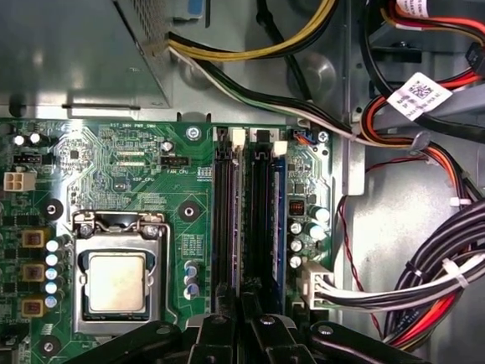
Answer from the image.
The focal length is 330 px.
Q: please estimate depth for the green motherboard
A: 7.0 in
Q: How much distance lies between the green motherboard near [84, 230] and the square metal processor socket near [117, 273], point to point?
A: 1.2 in
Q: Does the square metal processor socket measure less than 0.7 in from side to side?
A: no
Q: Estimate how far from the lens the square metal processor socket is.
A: 7.0 in
